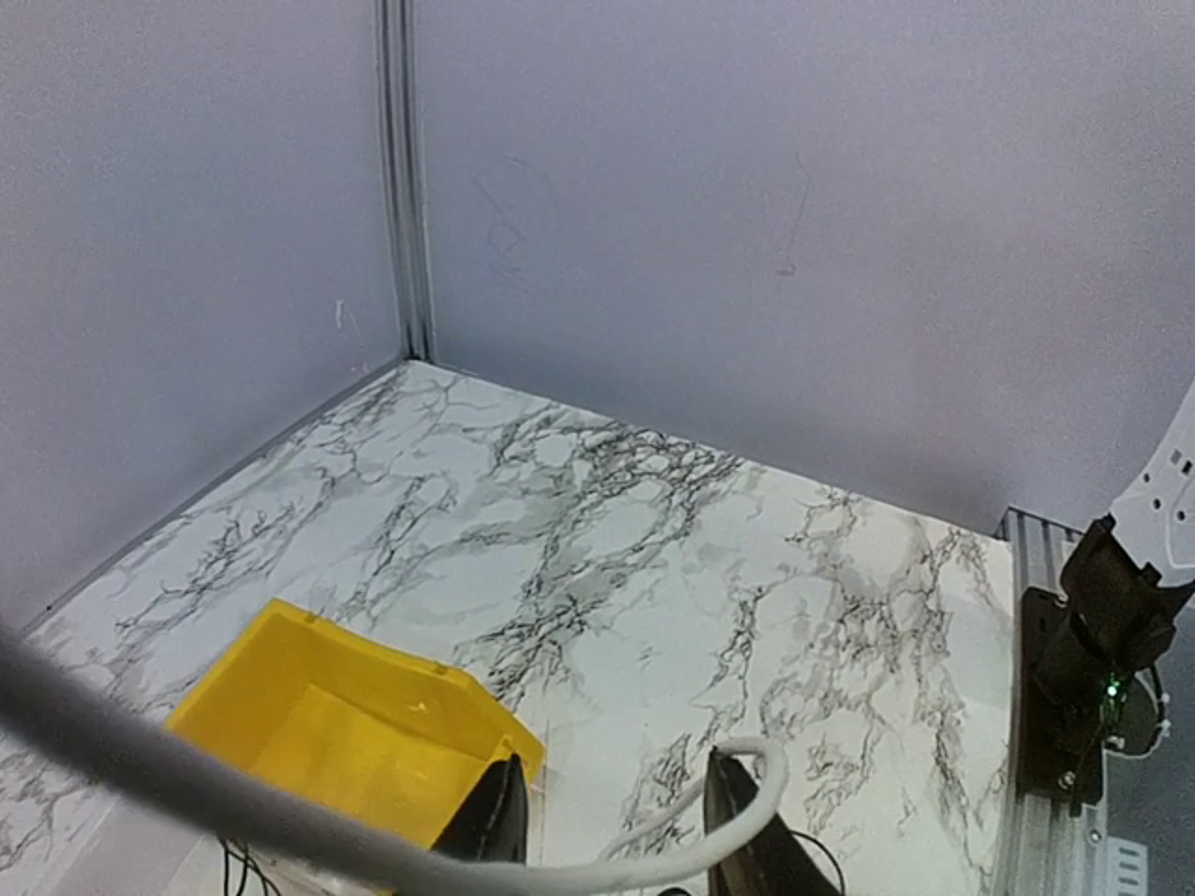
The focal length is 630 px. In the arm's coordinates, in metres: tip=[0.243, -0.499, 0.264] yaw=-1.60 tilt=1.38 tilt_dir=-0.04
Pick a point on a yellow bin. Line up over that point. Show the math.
Yellow bin: pixel (366, 728)
Going straight down, the gripper lands: below the picture
Error right in the picture ~ -0.142 m
Error up in the picture ~ 0.143 m
Picture right, in the arm's axes = (cos(yaw), sin(yaw)) = (cos(-1.60), sin(-1.60)) = (-0.029, -1.000)
Picture up, in the arm's axes = (-sin(yaw), cos(yaw)) = (1.000, -0.029)
Move = error right * picture right + error up * picture up = -0.142 * (-0.029, -1.000) + 0.143 * (1.000, -0.029) = (0.147, 0.138) m
New position = tip + move = (0.243, -0.499) + (0.147, 0.138) = (0.390, -0.361) m
Distance to move = sqrt(0.147**2 + 0.138**2) = 0.202 m
Lined up already (within 0.02 m)? 0.202 >= 0.02, so no
